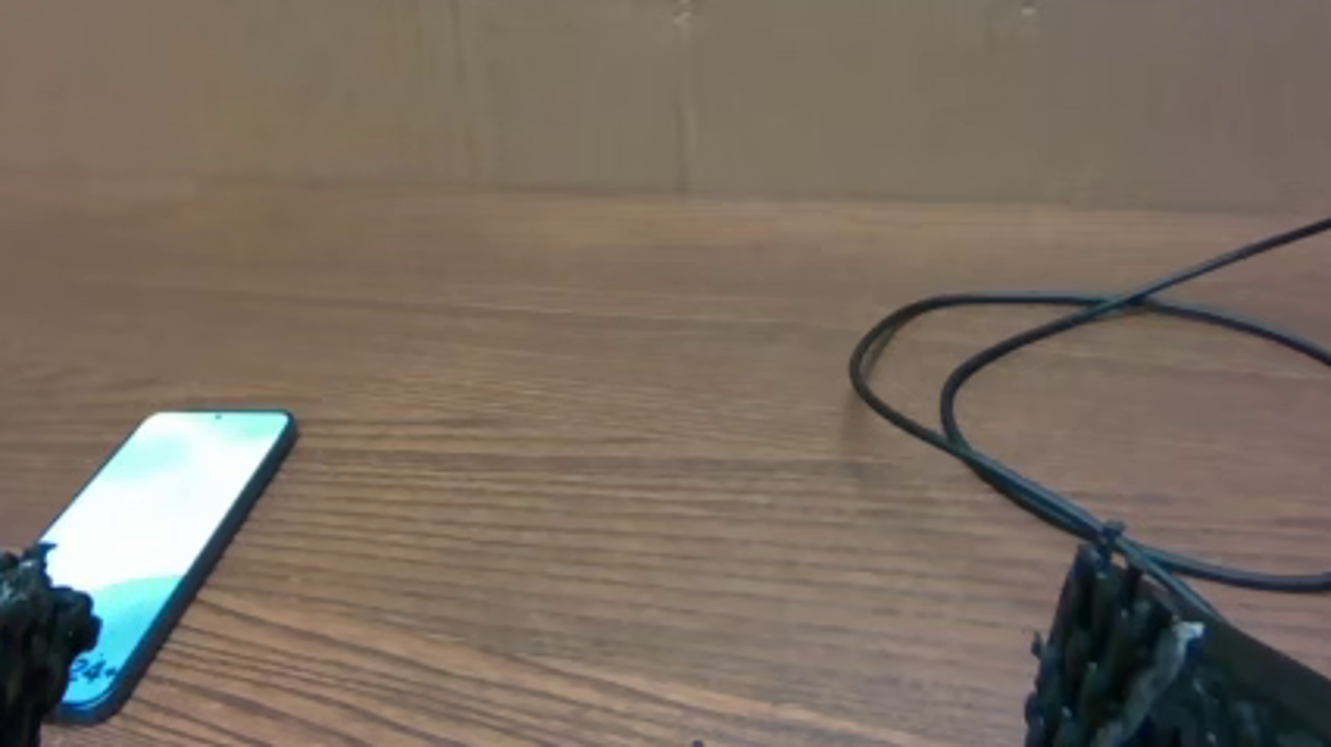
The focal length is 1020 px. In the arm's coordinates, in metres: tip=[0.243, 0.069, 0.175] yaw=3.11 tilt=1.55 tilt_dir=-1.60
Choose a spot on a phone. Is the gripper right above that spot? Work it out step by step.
Phone: at (167, 520)
Going straight down, the gripper lands: below the picture
Gap right in the picture ≈ -0.177 m
Gap up in the picture ≈ 0.241 m
Picture right, in the arm's axes = (cos(yaw), sin(yaw)) = (cos(3.11), sin(3.11)) = (-1.000, 0.032)
Picture up, in the arm's axes = (-sin(yaw), cos(yaw)) = (-0.032, -1.000)
Move = gap right × picture right + gap up × picture up = -0.177 × (-1.000, 0.032) + 0.241 × (-0.032, -1.000) = (0.169, -0.247) m
Goal = tip + move = (0.243, 0.069) + (0.169, -0.247) = (0.412, -0.178) m
Length of the move = √(0.169² + (-0.247)²) = 0.299 m
Lined up (within 0.02 m)? 0.299 ≥ 0.02, so no
